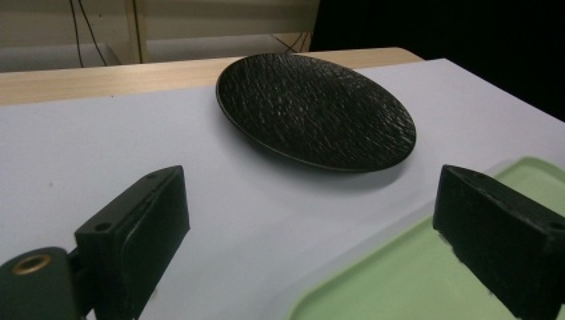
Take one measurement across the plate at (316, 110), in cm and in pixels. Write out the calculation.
True span ≈ 20.2 cm
Opposite edges: (219, 79), (415, 145)
Span in the image = √((415 − 219)² + (145 − 79)²) = 207 px
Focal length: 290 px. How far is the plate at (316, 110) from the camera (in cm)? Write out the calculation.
Depth = focal length × true span / span in the image = 290 × 20.2 / 207 = 28.3 cm
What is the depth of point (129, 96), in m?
0.273
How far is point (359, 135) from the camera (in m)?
0.292
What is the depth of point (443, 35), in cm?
114.9
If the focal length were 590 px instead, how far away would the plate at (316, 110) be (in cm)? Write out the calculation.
Depth = focal length × true span / span in the image = 590 × 20.2 / 207 = 57.6 cm
